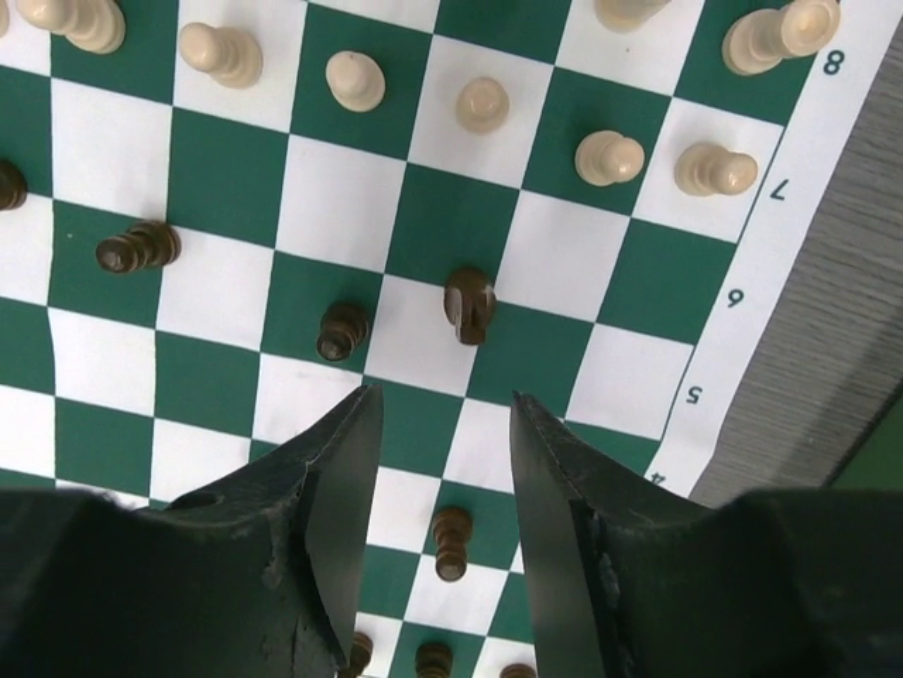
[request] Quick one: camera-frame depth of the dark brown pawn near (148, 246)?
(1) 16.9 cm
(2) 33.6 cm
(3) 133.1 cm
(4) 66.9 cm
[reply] (1) 16.9 cm
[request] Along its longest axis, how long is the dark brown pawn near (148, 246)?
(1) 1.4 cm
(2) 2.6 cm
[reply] (2) 2.6 cm
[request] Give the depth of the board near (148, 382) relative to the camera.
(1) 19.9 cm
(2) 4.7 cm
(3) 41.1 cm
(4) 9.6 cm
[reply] (1) 19.9 cm
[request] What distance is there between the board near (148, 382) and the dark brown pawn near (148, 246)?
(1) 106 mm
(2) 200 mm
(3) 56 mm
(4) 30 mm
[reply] (3) 56 mm
